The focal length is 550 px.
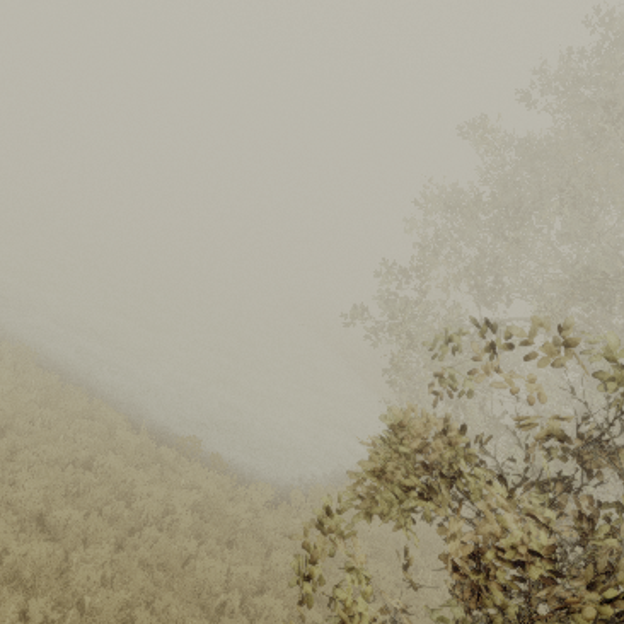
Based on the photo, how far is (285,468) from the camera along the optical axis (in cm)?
1620

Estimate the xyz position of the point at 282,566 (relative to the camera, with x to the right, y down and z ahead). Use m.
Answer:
(-0.55, 4.60, 10.10)

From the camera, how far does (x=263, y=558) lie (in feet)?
34.3

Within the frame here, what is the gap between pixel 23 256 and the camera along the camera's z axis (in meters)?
29.3

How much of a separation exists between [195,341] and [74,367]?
11665 millimetres

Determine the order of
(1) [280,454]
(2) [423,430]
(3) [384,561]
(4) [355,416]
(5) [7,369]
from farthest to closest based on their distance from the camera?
1. (4) [355,416]
2. (1) [280,454]
3. (5) [7,369]
4. (3) [384,561]
5. (2) [423,430]

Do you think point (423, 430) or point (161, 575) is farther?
point (161, 575)

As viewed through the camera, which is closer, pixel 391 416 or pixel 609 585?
pixel 609 585

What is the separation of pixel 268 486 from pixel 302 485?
2857 millimetres

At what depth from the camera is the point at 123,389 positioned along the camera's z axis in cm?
1657

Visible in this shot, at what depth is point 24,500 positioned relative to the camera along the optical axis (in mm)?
8968

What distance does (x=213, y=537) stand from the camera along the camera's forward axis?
10.4m

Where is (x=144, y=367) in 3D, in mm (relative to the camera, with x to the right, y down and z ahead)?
(-6103, 1993, 19767)

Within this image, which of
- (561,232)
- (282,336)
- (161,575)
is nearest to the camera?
(161,575)

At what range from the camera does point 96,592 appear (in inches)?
312

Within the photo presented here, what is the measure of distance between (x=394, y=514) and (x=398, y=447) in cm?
45

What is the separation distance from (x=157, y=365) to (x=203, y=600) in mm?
13454

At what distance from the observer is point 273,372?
29.1 meters

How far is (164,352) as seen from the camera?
23.3 meters

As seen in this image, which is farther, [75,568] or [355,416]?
[355,416]

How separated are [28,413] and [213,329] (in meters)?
21.7
